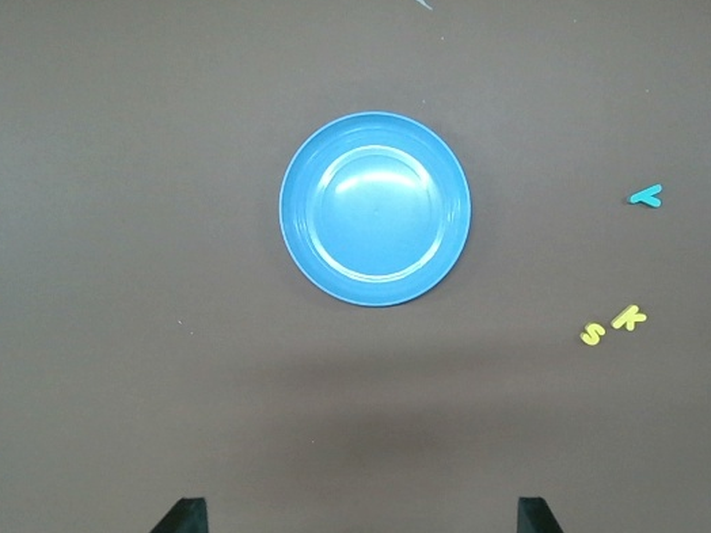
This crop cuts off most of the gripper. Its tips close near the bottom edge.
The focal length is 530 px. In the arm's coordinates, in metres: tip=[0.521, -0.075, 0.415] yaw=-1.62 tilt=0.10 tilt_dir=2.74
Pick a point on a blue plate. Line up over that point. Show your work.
Blue plate: at (373, 200)
Spot straight below the gripper: (400, 302)
Offset right in the image ≈ -0.027 m
Offset up in the image ≈ 0.108 m
Image right, in the arm's axes = (cos(yaw), sin(yaw)) = (cos(-1.62), sin(-1.62)) = (-0.049, -0.999)
Image up, in the arm's axes = (-sin(yaw), cos(yaw)) = (0.999, -0.049)
Move = offset right × image right + offset up × image up = -0.027 × (-0.049, -0.999) + 0.108 × (0.999, -0.049) = (0.109, 0.022) m
New position = tip + move = (0.521, -0.075) + (0.109, 0.022) = (0.630, -0.053) m
Distance to move = √(0.109² + 0.022²) = 0.111 m
Lined up already (within 0.02 m)? 0.111 ≥ 0.02, so no
